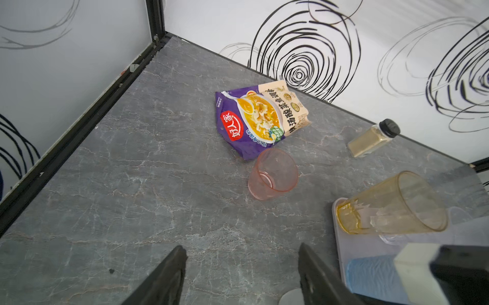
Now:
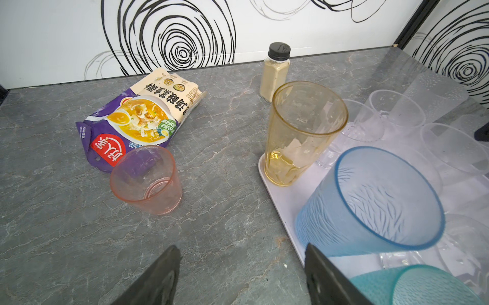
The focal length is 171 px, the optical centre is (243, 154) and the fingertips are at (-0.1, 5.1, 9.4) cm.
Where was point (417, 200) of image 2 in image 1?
out of view
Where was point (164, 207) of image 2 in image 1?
[259, 194]
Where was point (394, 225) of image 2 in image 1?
out of view
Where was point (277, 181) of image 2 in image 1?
[342, 224]
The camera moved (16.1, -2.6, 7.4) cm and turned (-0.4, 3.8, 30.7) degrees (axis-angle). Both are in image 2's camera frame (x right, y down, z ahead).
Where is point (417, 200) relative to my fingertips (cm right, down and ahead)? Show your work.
Same point in image 1: out of view, so can't triangulate
Depth by eye ≈ 14.9 cm
Right of the camera ≈ 15.2 cm
Down from the camera ≈ 3.7 cm
From the fingertips = (right, down, depth) − fingertips = (15.2, 3.7, 14.9) − (-0.1, 5.1, 9.4) = (15.3, -1.4, 5.5) cm
If I closed now, would that point be between the fingertips? no
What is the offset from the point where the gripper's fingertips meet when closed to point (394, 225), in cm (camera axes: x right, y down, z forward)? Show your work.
Same point in image 1: out of view, so can't triangulate
Depth by eye ≈ 16.5 cm
Right of the camera ≈ 14.6 cm
Down from the camera ≈ 6.4 cm
From the fingertips = (right, down, depth) − fingertips = (14.6, 6.4, 16.5) − (-0.1, 5.1, 9.4) = (14.7, 1.3, 7.1) cm
If I closed now, would that point be between the fingertips? no
